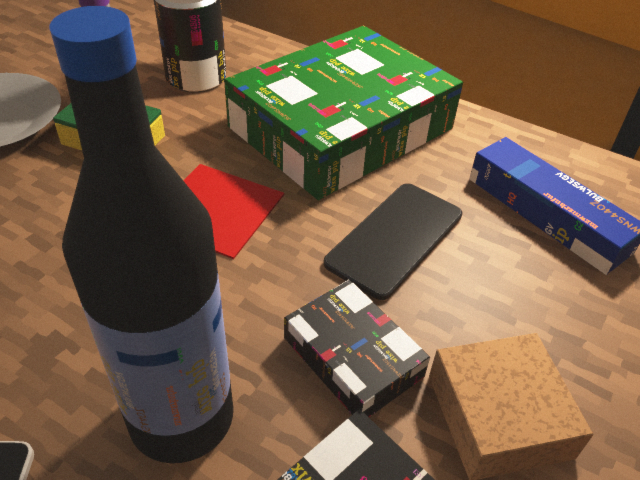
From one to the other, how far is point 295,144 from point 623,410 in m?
0.363

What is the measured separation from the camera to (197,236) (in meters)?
0.317

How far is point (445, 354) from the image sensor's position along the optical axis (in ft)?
1.514

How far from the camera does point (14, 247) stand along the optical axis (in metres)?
0.570

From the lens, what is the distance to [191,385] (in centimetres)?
37.6

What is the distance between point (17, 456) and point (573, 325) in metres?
0.436

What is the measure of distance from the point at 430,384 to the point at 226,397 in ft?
0.523

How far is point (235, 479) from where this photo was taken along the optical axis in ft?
1.406

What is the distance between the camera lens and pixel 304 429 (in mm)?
456

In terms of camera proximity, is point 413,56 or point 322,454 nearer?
point 322,454

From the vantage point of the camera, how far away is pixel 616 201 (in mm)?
646

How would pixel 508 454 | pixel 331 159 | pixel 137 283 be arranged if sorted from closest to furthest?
pixel 137 283
pixel 508 454
pixel 331 159

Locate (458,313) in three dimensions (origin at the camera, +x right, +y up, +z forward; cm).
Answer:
(11.7, -6.2, 53.6)

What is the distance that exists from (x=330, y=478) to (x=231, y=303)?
0.594 ft

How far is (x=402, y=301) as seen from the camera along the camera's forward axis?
0.543 meters

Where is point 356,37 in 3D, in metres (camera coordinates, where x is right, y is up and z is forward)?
(0.043, 0.237, 0.740)

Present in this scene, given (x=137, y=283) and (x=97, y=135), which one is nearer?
(x=97, y=135)
